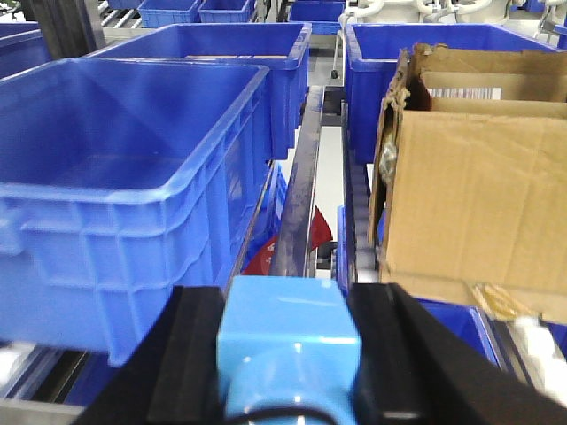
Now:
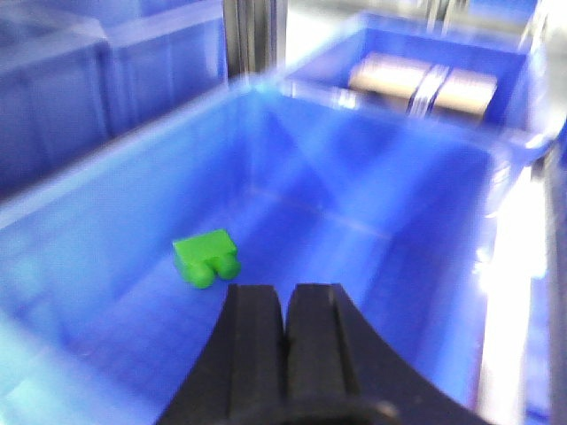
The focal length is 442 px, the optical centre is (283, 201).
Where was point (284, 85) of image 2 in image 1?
[96, 55]
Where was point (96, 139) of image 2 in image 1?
out of view
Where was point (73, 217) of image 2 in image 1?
out of view
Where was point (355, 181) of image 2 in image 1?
[176, 123]
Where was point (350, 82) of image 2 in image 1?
hidden
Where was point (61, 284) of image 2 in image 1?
out of view
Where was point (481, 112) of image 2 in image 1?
hidden
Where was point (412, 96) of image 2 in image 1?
hidden
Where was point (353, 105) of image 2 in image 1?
[155, 59]
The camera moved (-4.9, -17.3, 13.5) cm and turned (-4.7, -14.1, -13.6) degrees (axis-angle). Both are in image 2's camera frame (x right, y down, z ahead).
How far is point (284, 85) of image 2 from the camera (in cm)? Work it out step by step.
Same point in image 1: (96, 55)
Lens distortion: small
With the camera's turn undone = (96, 55) rotated by (4.7, 14.1, 13.6) degrees = (251, -3)
Shift in y = -3 - 85 = -88 px
Pixels from centre = -3 - 201 = -204 px
Depth = (focal length × move down - pixels from centre × move ahead) / shift = (442 × (-17.3) - (-204) × 13.5) / (-88) = (-7646.6 - (-2754)) / (-88) = -4892.6 / (-88) = 55.6 cm
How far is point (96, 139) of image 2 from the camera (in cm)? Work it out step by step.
Same point in image 1: out of view, so can't triangulate
Estimated depth ≈ 68.3 cm
